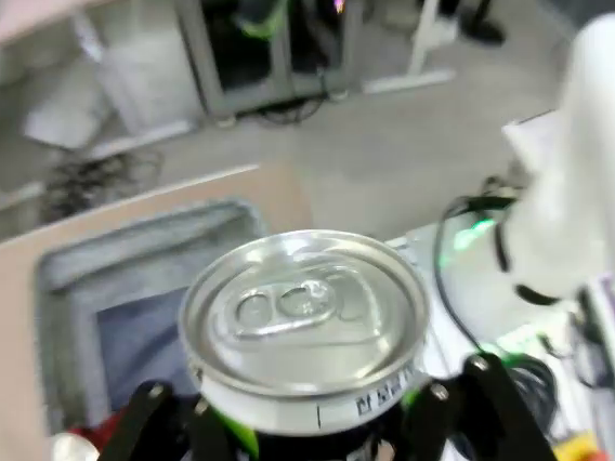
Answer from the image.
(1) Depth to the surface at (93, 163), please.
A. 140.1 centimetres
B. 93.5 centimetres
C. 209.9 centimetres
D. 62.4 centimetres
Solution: A
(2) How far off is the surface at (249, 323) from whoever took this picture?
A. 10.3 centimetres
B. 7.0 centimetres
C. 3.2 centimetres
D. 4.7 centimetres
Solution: A
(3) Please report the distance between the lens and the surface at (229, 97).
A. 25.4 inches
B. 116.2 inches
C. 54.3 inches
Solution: C
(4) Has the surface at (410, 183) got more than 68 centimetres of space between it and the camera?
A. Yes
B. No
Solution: A
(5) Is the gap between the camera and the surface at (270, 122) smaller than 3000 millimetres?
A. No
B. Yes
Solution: B
